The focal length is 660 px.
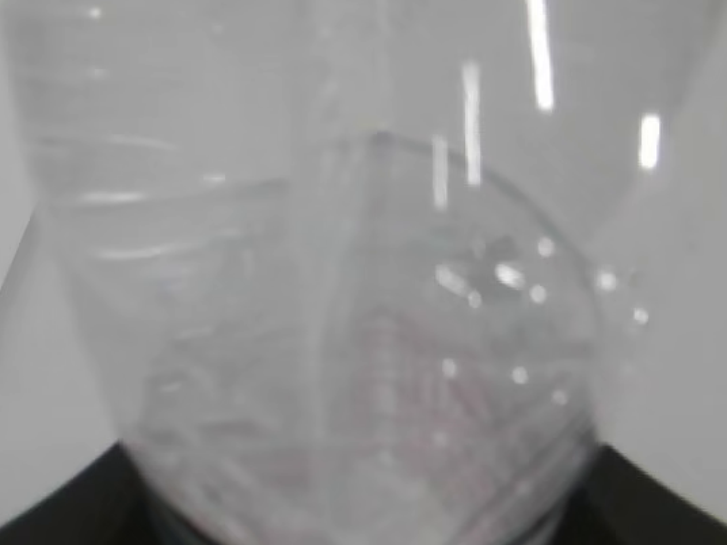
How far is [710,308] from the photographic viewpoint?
0.266 metres

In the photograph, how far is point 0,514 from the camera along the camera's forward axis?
16.59 inches

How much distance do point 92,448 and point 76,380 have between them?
0.148 ft

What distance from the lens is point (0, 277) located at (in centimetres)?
43.1

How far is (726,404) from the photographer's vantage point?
0.829 ft

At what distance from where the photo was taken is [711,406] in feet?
0.835

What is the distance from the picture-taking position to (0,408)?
438 millimetres

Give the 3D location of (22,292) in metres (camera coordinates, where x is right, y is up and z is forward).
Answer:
(-0.224, -0.013, 0.440)

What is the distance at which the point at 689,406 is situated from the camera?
0.258 m

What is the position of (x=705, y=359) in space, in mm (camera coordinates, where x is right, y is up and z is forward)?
(133, -34, 262)

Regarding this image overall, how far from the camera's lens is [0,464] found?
430mm

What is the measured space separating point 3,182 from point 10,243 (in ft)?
0.129

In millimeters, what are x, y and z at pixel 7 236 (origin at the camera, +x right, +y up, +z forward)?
(-227, 23, 425)

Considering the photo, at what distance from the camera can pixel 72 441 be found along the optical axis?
430mm

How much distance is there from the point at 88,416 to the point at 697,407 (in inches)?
13.92
